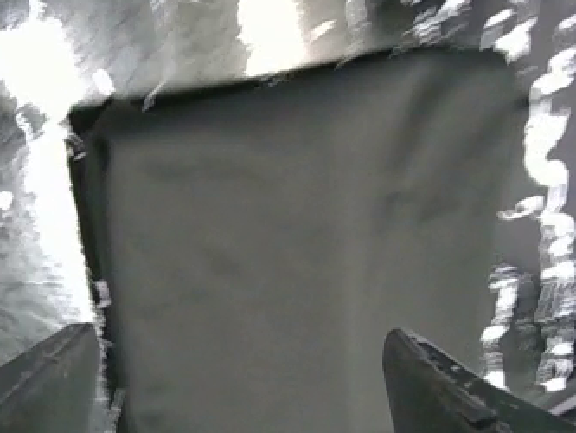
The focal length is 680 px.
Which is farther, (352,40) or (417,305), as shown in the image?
(417,305)

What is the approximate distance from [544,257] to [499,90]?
14.3 centimetres

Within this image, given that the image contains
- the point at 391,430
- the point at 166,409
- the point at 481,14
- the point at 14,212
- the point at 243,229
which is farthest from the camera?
the point at 391,430

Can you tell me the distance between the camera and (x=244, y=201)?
0.276m

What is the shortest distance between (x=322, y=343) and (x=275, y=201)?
81 millimetres

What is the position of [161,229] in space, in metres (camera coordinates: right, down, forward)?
(-0.050, 0.005, 0.262)

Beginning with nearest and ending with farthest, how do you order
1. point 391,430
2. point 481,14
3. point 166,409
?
1. point 166,409
2. point 481,14
3. point 391,430

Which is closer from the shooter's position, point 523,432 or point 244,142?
point 523,432

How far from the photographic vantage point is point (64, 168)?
0.264 meters

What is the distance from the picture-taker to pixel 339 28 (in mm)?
312

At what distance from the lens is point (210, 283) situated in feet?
0.924

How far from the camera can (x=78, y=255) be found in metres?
0.276

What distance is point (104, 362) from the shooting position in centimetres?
29.7

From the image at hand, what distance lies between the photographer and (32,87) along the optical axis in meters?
0.249

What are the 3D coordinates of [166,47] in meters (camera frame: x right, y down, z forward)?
(-0.049, -0.067, 0.273)

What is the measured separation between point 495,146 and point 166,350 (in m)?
0.194

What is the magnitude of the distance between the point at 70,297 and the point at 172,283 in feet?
0.148

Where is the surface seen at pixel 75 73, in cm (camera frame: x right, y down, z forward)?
(-8.1, -5.4, 25.6)

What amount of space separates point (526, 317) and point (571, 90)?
14.6 centimetres

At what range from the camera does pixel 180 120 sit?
0.835 ft

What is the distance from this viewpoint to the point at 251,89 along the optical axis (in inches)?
11.58

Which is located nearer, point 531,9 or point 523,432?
point 523,432
